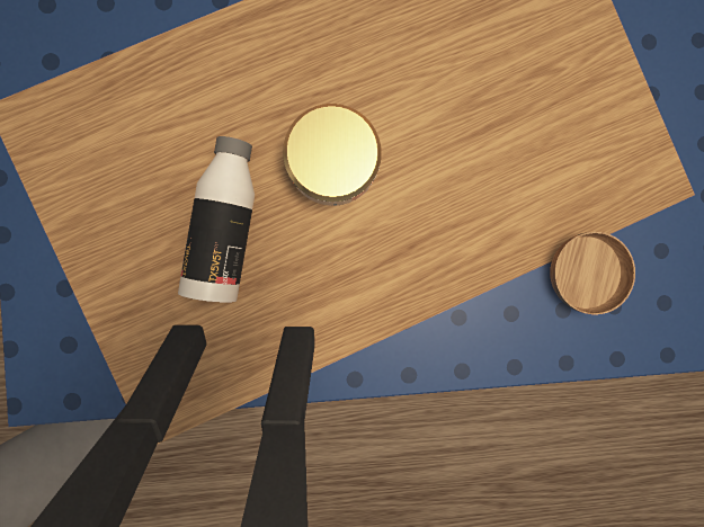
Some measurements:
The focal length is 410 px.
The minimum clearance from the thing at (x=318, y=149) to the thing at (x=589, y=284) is 0.185 m.
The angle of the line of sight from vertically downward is 2 deg.
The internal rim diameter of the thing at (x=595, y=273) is 0.075 m.
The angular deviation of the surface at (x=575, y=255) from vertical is 90 deg.
